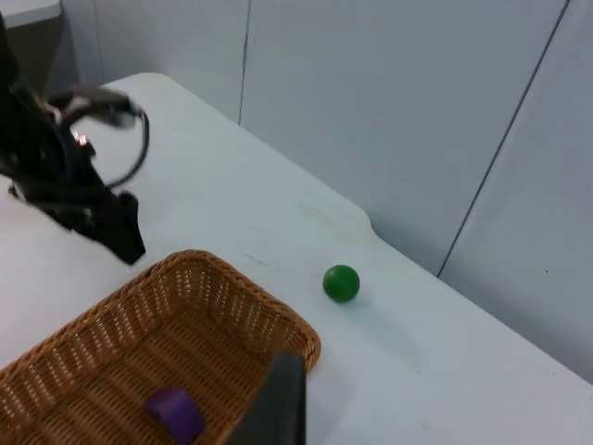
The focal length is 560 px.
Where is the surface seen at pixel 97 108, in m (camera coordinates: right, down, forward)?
(-0.171, -0.112, 0.493)

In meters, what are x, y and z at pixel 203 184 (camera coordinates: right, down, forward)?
(-0.133, -0.077, 0.812)

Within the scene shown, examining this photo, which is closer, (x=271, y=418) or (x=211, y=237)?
(x=271, y=418)

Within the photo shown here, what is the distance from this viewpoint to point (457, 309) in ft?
2.335

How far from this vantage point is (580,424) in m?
0.615

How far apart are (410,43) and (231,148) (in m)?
0.340

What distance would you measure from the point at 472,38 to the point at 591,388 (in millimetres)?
417

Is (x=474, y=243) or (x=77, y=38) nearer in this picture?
(x=474, y=243)

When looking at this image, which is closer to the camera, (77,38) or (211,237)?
(211,237)

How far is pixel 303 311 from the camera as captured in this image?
0.666 meters

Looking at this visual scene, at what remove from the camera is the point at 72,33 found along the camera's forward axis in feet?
3.876

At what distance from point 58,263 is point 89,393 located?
0.606 feet

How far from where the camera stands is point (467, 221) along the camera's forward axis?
0.716 m

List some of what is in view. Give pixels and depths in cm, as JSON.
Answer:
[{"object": "ball", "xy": [340, 283], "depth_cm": 66.8}, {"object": "block", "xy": [174, 413], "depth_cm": 51.4}]

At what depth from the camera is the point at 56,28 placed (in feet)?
3.961

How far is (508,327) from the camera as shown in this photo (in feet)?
2.305

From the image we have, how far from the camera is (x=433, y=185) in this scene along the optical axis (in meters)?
0.726

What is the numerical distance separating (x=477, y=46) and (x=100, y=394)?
52.2 cm
